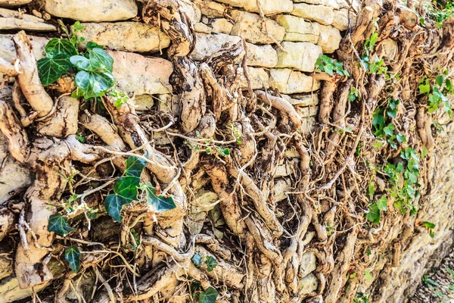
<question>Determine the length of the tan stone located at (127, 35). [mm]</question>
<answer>I make the tan stone located at (127, 35) about 165 mm.</answer>
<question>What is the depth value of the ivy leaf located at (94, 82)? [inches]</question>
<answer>It's 32 in away.</answer>
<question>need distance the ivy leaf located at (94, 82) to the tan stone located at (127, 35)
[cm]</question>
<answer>Roughly 14 cm.</answer>
